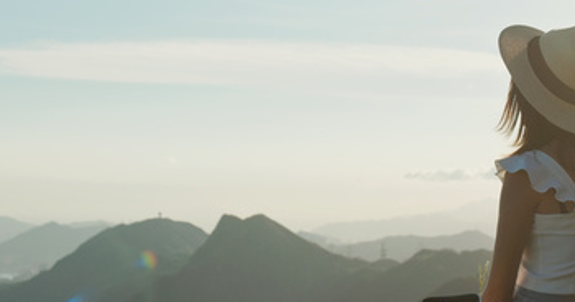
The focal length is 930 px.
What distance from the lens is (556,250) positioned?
320 centimetres

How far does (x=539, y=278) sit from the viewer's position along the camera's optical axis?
10.6 feet

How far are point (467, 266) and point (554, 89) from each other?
237 feet

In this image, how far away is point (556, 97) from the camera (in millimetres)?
3314

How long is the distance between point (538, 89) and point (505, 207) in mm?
495

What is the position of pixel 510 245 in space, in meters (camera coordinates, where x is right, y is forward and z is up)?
(0.76, 3.12, -0.32)

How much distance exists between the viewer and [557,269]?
10.5ft

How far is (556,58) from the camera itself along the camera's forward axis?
334 centimetres

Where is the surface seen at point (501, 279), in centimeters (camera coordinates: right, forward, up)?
(74, 318, -45)

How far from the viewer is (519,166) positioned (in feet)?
10.3

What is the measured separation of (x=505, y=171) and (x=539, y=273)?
392 millimetres

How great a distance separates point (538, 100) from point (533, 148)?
0.18 meters

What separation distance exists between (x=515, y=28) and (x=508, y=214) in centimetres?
82

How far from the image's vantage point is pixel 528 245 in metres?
3.24

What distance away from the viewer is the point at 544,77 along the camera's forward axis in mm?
3359

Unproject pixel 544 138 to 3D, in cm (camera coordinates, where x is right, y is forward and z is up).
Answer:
(93, 330, 4)

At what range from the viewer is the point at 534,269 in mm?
3247

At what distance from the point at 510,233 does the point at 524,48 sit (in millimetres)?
798
